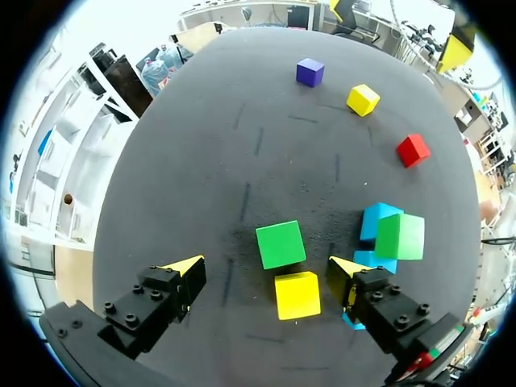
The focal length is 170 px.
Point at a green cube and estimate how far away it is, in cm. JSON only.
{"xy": [280, 243], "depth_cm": 11.3}
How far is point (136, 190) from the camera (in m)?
0.165
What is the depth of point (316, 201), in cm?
15.1
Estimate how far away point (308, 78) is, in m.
0.189
